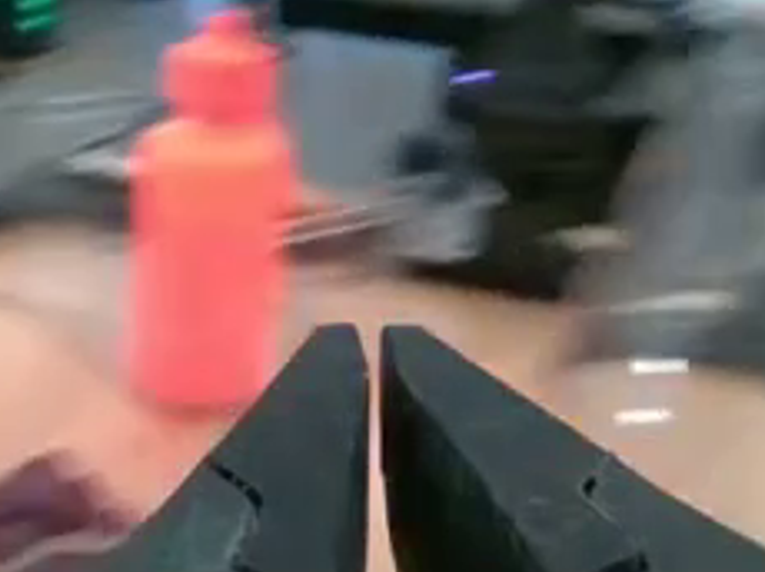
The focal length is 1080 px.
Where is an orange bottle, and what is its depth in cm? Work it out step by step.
Location: (211, 214)
Endpoints: (209, 414), (217, 15)
Apparent span = √((217 - 209)² + (414 - 15)²) = 399 px
Actual span ≈ 20.2 cm
Distance = focal length × actual span / apparent span = 1080 × 20.2 / 399 = 54.7 cm
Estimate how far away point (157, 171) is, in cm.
52.6
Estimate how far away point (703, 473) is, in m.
0.535
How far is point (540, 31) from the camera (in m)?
0.699
